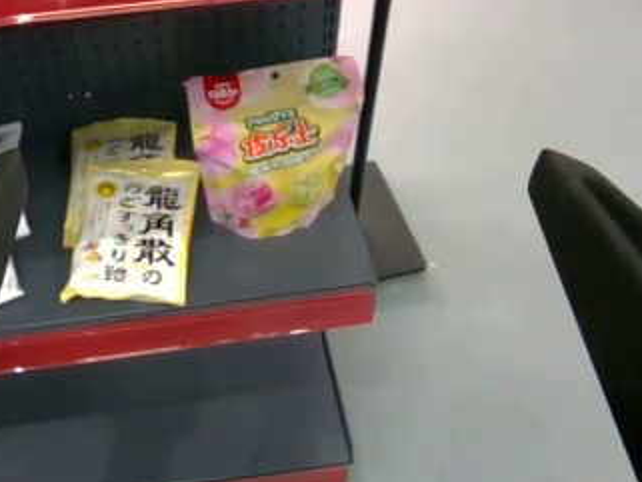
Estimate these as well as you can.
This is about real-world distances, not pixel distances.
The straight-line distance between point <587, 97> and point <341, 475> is 1148mm.
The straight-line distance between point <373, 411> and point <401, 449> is 75mm.
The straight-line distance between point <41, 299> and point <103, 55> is 301mm.
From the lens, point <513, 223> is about 1454mm away.
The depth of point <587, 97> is 1694mm.
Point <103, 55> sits 754mm from the camera.
